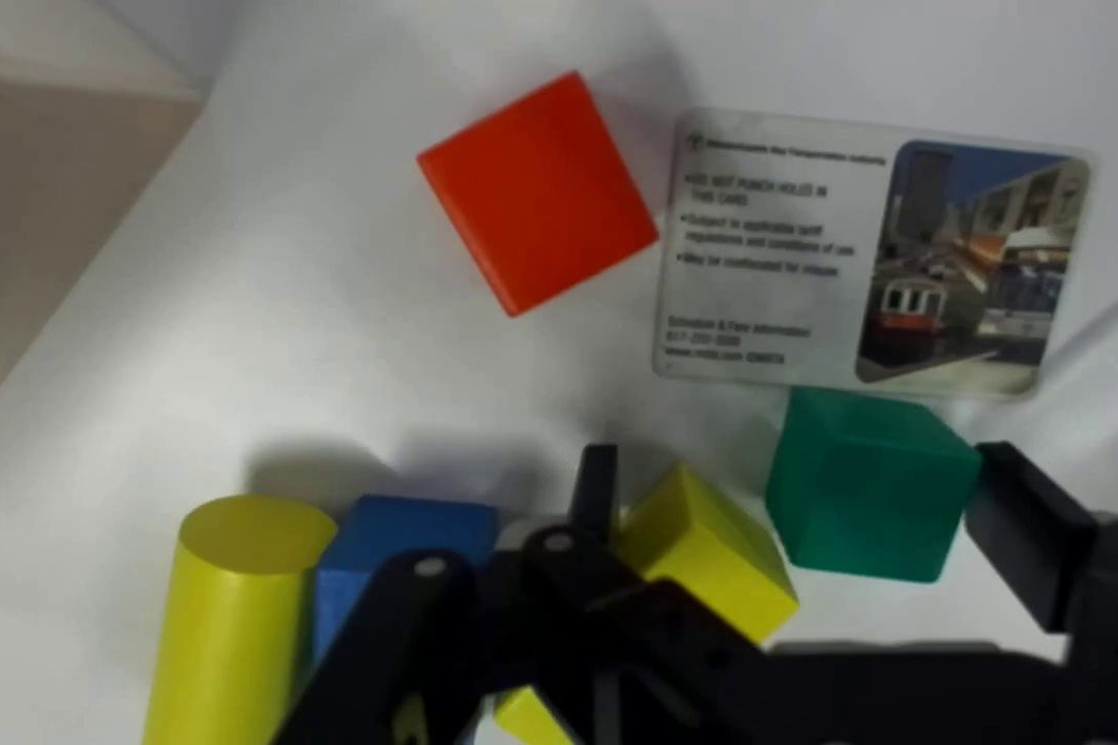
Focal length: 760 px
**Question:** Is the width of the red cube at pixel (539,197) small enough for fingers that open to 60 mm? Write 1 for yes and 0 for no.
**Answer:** 1

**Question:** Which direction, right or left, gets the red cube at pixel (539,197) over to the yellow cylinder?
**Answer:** left

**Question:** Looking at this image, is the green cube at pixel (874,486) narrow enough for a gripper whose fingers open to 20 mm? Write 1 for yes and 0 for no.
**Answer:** 0

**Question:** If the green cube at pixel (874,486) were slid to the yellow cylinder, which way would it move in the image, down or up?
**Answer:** down

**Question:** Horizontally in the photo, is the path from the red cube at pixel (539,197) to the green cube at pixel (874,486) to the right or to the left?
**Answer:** right

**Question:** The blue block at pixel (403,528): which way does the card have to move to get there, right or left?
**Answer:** left

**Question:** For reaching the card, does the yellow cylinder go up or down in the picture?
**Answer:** up

